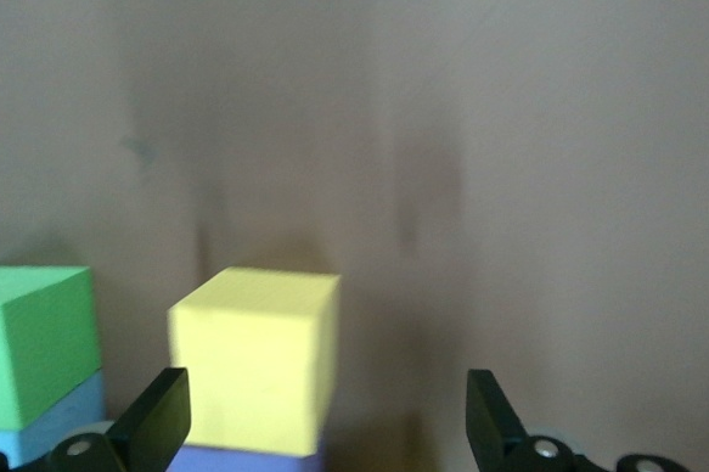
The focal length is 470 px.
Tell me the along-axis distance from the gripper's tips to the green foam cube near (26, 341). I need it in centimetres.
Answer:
4.8
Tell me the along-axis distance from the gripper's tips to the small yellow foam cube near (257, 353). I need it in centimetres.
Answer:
2.6
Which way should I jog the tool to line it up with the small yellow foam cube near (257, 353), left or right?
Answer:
left
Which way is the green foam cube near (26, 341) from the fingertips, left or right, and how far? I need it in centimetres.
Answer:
left 14.0
